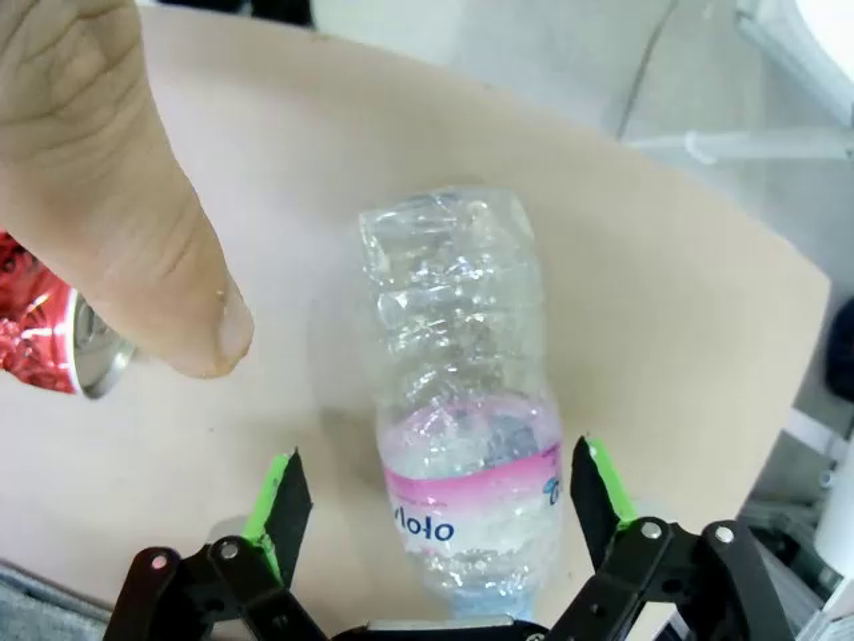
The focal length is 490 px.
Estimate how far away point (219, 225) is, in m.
0.152
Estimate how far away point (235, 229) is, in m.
0.153
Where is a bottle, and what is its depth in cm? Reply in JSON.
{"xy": [461, 401], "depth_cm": 13.1}
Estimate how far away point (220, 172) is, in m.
0.148
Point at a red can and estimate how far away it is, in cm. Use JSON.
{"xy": [40, 334], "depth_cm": 10.6}
